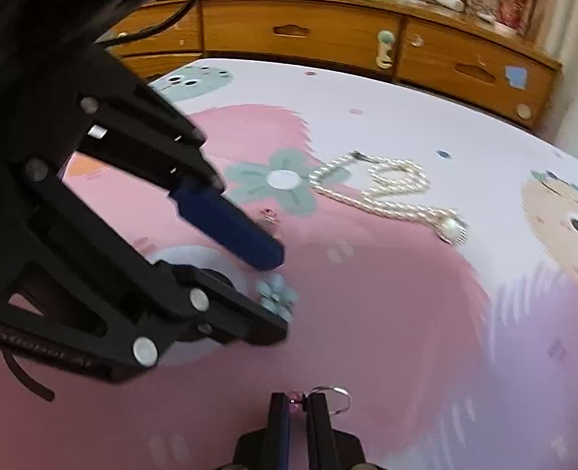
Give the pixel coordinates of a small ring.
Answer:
(331,395)

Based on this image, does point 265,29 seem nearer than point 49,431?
No

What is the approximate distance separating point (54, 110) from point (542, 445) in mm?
224

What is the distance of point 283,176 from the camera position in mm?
229

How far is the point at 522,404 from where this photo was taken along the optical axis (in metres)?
0.119

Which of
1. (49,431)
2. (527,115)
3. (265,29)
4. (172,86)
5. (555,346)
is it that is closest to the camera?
(49,431)

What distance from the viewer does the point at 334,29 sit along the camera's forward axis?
700 millimetres

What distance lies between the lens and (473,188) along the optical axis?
0.232 meters

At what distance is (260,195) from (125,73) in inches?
4.38

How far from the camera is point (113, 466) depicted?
0.101 m

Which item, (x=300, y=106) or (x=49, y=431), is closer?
(x=49, y=431)

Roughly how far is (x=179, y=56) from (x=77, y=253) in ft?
3.237

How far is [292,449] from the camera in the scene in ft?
0.360

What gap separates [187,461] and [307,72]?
1.320 feet

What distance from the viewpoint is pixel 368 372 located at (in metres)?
0.133

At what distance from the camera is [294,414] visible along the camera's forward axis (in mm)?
119

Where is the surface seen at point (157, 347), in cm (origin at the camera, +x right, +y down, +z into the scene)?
(-3.5, 2.8, 8.4)

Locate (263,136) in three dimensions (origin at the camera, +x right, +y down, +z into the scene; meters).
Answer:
(-0.020, -0.078, 0.268)
